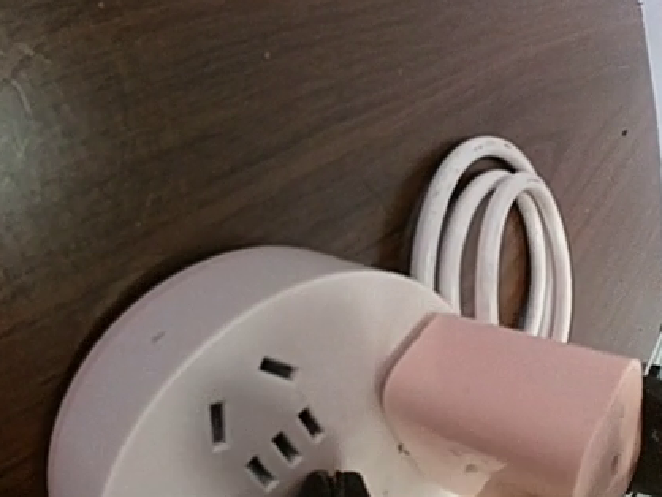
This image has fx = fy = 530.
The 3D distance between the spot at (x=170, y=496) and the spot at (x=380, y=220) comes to 9.8 cm.
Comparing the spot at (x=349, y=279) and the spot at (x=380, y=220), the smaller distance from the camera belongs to the spot at (x=349, y=279).
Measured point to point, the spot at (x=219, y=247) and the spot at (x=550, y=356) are 7.1 cm apart.
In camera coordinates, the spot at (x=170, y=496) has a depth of 7.4 cm.
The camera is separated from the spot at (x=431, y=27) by 16.1 cm.
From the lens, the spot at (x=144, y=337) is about 8.4 cm away.
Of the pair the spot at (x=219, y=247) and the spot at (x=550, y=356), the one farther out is the spot at (x=219, y=247).
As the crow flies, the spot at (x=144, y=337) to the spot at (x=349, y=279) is 3.7 cm.
